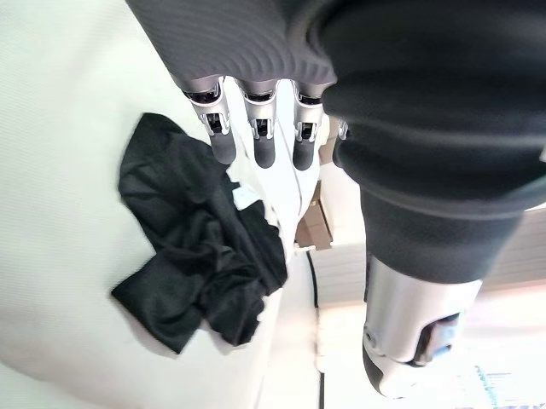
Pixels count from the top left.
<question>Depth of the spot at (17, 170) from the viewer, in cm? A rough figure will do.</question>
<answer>21 centimeters</answer>
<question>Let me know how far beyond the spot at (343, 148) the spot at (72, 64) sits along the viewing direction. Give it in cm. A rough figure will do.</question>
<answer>19 centimeters</answer>
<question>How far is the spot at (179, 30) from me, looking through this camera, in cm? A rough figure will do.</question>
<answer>6 centimeters</answer>
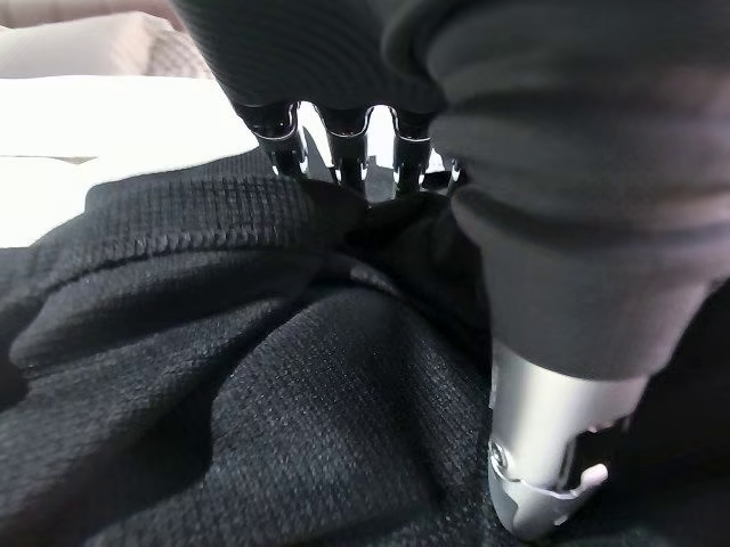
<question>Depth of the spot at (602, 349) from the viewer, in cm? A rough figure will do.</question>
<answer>5 centimeters</answer>
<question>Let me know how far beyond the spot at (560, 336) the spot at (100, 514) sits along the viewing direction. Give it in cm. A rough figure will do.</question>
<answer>2 centimeters</answer>
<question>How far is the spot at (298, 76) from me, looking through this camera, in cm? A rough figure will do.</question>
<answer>7 centimeters</answer>
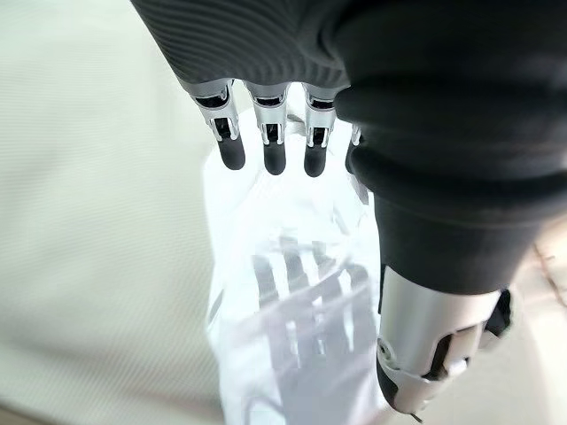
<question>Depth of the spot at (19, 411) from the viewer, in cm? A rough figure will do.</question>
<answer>16 centimeters</answer>
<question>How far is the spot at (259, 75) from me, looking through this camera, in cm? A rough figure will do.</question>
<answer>8 centimeters</answer>
